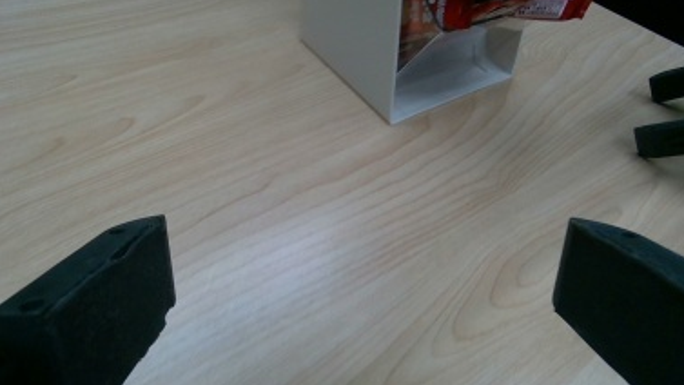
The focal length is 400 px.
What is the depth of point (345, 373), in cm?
17.6
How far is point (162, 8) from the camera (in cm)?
34.6
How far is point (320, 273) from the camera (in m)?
0.205
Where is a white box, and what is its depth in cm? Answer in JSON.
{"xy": [352, 17], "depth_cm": 26.6}
